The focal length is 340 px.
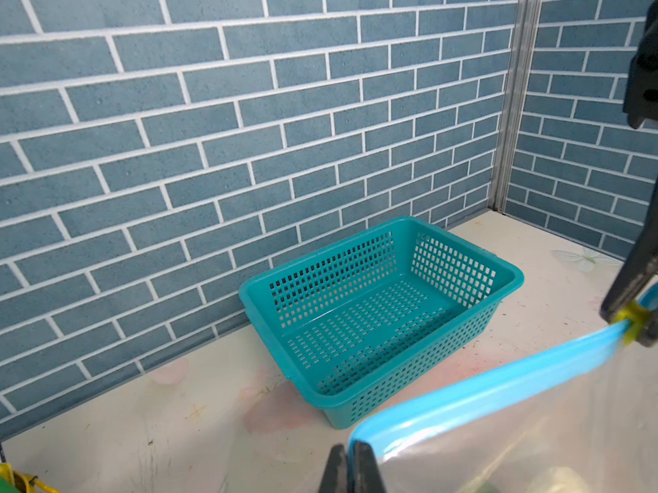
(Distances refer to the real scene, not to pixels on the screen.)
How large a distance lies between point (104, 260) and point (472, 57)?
0.74 meters

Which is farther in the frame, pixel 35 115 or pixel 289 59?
pixel 289 59

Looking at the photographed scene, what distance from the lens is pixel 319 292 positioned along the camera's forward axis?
0.59 metres

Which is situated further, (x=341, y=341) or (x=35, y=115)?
(x=341, y=341)

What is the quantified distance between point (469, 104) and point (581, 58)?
21.7cm

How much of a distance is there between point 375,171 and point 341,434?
443 millimetres

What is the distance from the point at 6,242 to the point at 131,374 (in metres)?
0.25

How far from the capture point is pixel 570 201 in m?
0.76

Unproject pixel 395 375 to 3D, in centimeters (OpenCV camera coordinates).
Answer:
(8.2, 14.9, 40.5)

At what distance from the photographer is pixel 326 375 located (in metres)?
0.49

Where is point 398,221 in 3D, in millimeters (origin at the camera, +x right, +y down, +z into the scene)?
(130, -40, 627)

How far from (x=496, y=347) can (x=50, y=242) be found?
0.62 m

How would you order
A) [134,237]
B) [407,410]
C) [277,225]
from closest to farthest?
[407,410] < [134,237] < [277,225]

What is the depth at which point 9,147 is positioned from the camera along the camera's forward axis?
0.40m

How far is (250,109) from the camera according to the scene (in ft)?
1.66

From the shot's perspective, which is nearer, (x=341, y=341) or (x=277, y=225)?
(x=341, y=341)

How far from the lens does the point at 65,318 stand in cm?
48.7

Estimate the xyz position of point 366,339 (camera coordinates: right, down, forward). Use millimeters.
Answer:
(62, 142, 540)

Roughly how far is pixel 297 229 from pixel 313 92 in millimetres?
216

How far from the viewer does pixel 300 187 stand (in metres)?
0.60

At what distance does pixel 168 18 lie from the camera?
42.2cm

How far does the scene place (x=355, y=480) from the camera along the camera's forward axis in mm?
75

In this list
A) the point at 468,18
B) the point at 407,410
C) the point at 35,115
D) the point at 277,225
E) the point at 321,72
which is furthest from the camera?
the point at 468,18
